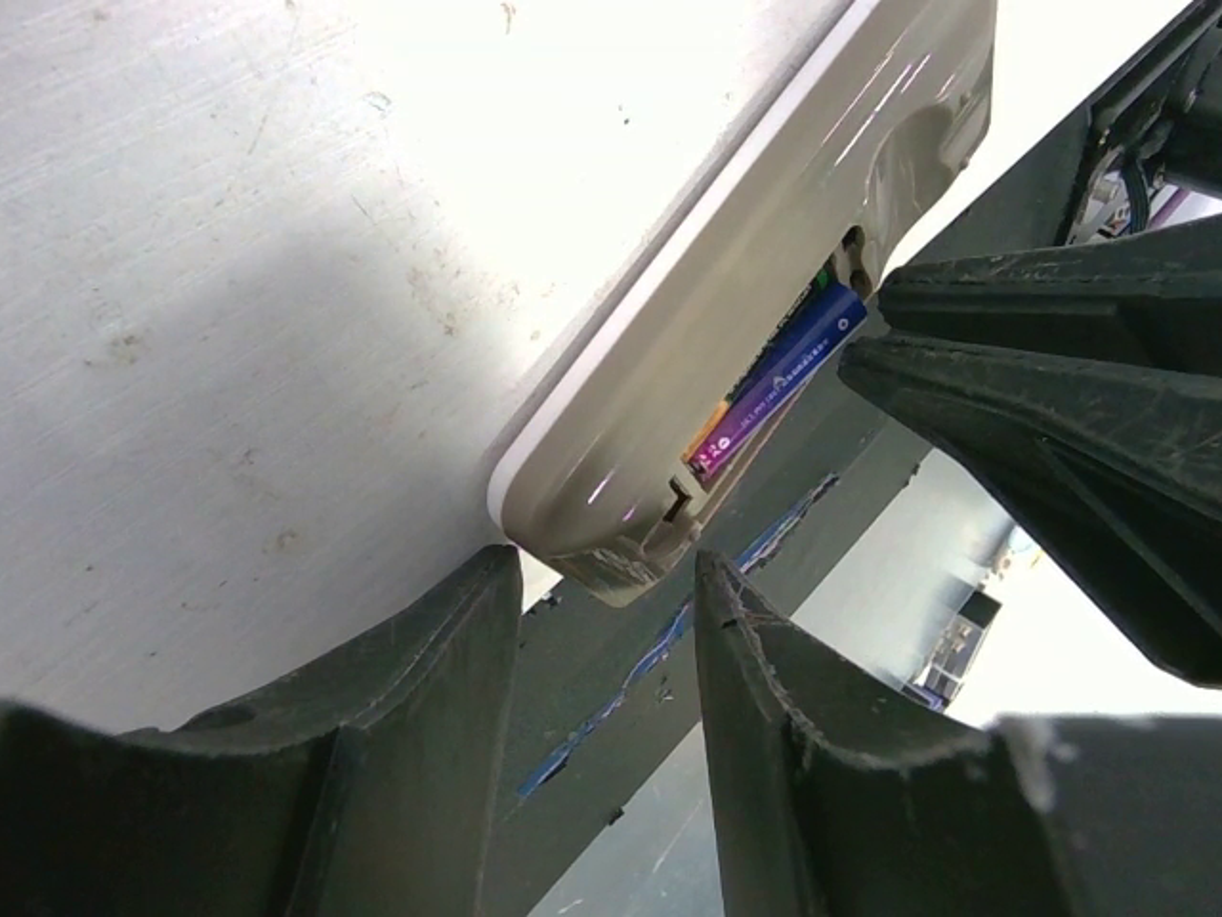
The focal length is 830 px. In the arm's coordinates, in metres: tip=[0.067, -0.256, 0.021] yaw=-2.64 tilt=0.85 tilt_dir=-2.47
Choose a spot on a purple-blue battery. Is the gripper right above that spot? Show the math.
Purple-blue battery: pixel (831, 316)
Going straight down, the gripper lands at: (604, 562)
Gap right in the picture ≈ 0.048 m
Gap up in the picture ≈ 0.034 m
Picture right, in the arm's axes = (cos(yaw), sin(yaw)) = (cos(-2.64), sin(-2.64)) = (-0.877, -0.481)
Picture up, in the arm's axes = (-sin(yaw), cos(yaw)) = (0.481, -0.877)
Move = gap right × picture right + gap up × picture up = 0.048 × (-0.877, -0.481) + 0.034 × (0.481, -0.877) = (-0.026, -0.053) m
Target = tip + move = (0.067, -0.256) + (-0.026, -0.053) = (0.041, -0.309) m
Distance to move = √((-0.026)² + (-0.053)²) = 0.059 m
Lined up (within 0.02 m)? 0.059 ≥ 0.02, so no
